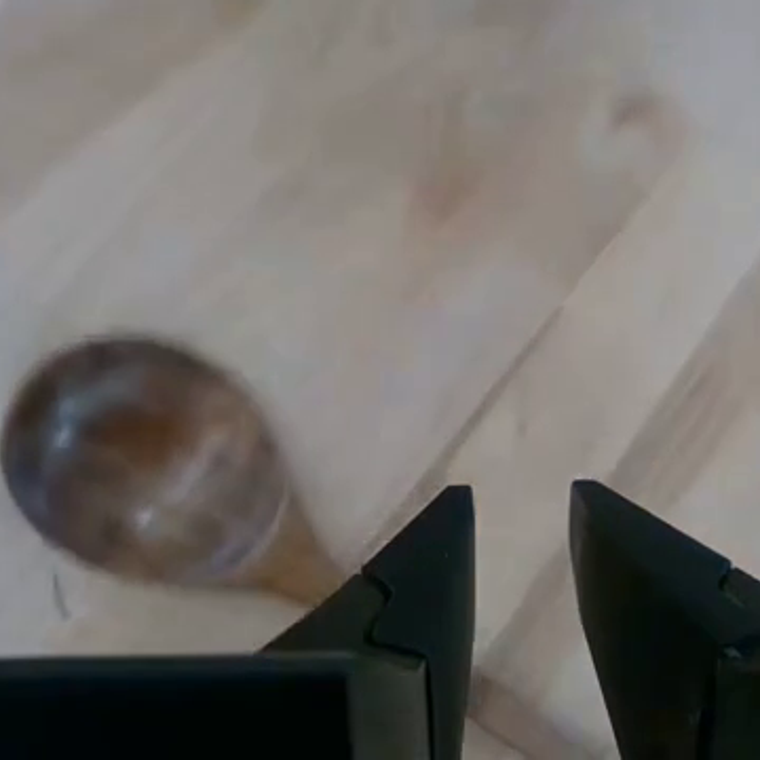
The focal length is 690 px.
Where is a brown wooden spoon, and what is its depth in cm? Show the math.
Location: (144, 471)
Endpoints: (162, 581), (195, 357)
Apparent size = sqrt((195 - 162)^2 + (581 - 357)^2) = 226 px
Real size ≈ 5.7 cm
Depth = focal length * real size / apparent size = 690 * 5.7 / 226 = 17.4 cm
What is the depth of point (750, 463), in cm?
23.8
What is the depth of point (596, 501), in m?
0.097
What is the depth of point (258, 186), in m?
0.213
